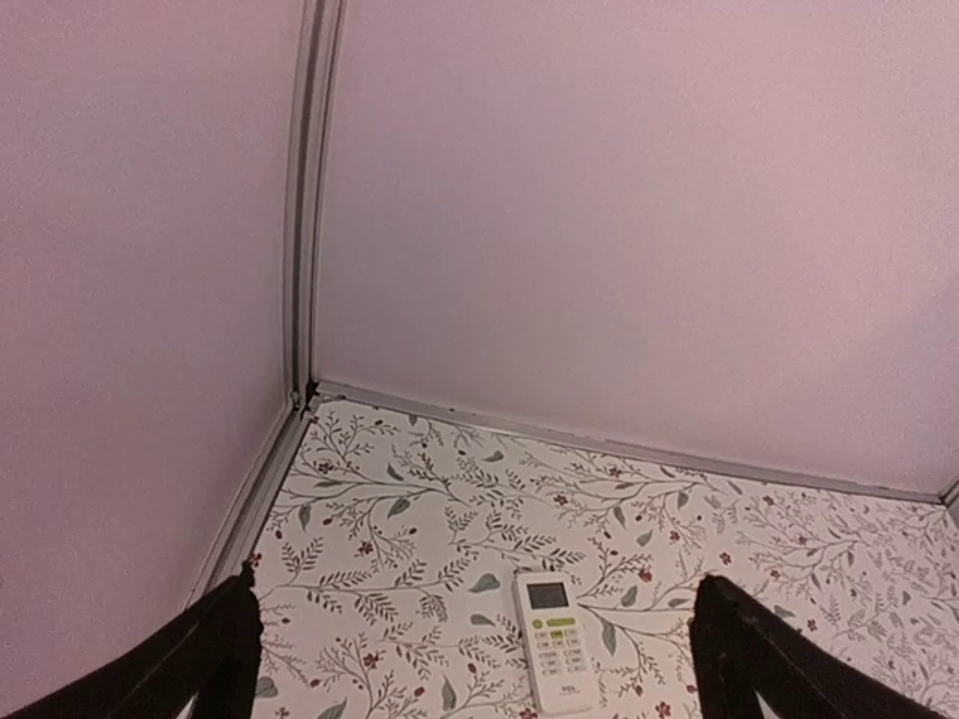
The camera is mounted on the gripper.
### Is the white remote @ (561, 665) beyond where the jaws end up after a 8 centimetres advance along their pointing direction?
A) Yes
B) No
A

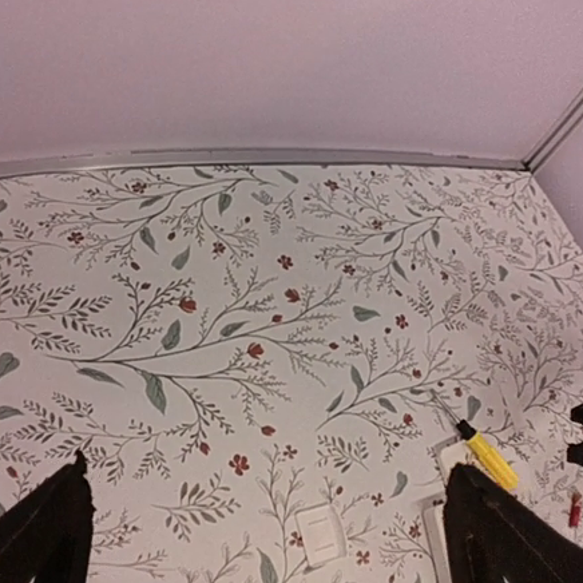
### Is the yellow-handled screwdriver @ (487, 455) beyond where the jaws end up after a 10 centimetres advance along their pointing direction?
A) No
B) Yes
B

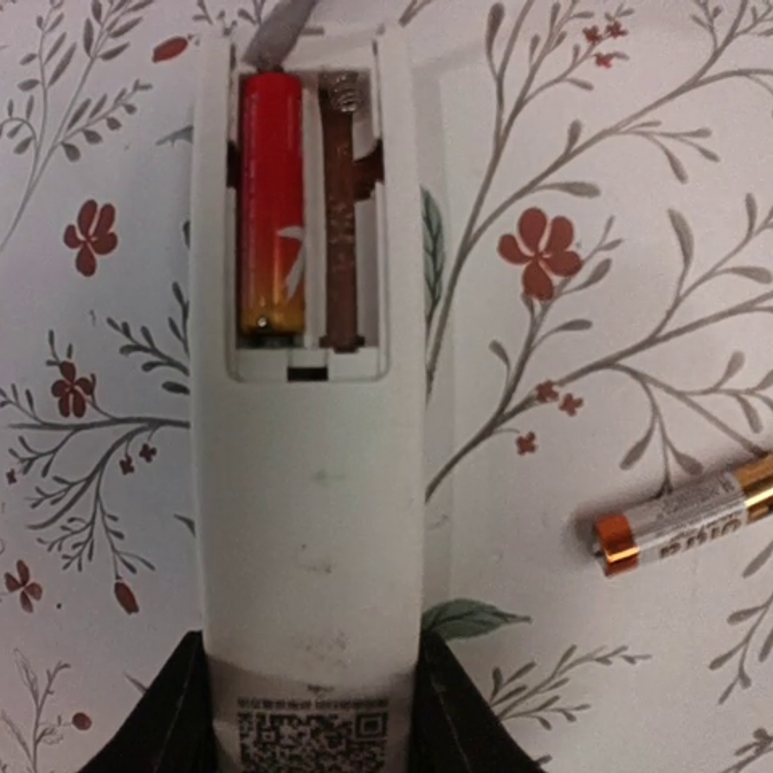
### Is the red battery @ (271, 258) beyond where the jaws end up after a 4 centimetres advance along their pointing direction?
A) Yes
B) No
B

